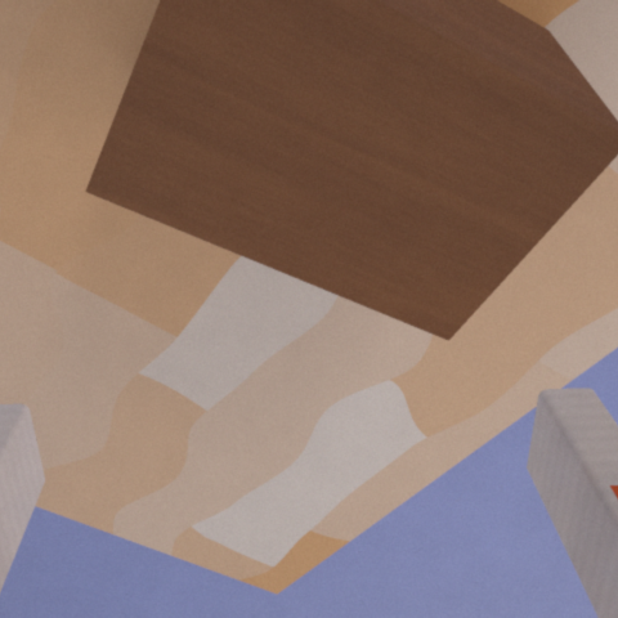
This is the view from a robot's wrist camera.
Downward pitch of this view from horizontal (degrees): 50
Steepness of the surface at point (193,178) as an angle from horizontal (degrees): 0
